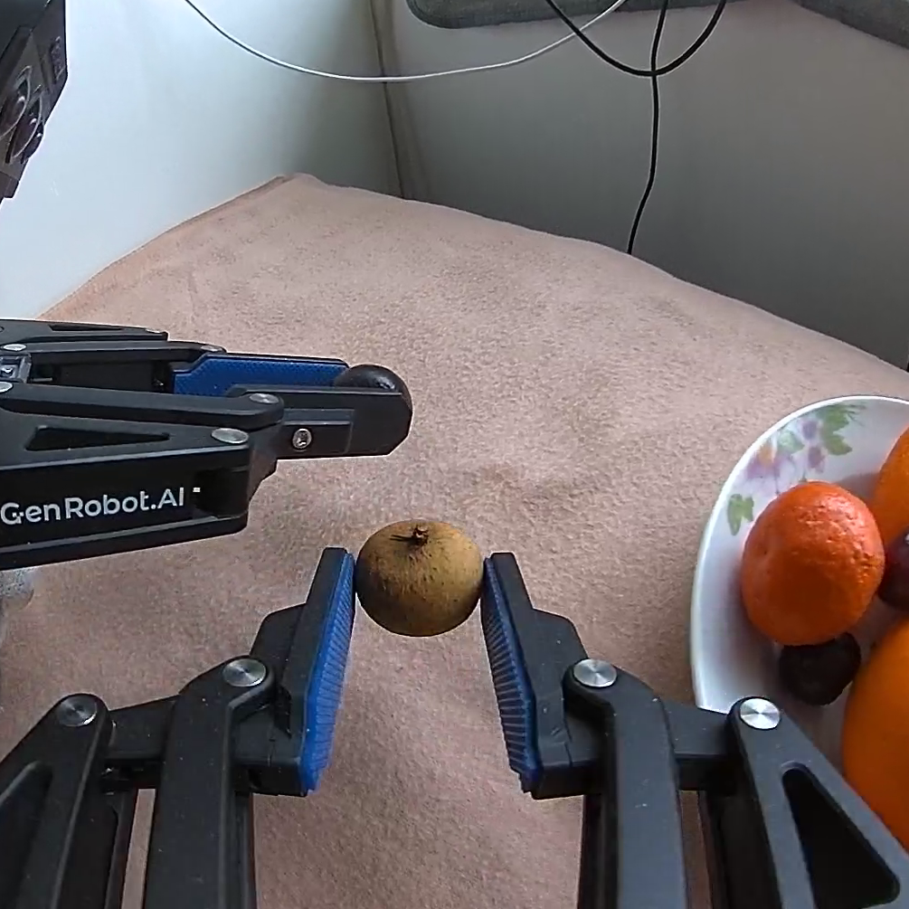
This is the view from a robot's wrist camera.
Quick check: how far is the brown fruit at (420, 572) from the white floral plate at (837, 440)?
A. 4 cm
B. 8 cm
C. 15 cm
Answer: C
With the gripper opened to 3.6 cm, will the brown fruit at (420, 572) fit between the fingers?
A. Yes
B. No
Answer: A
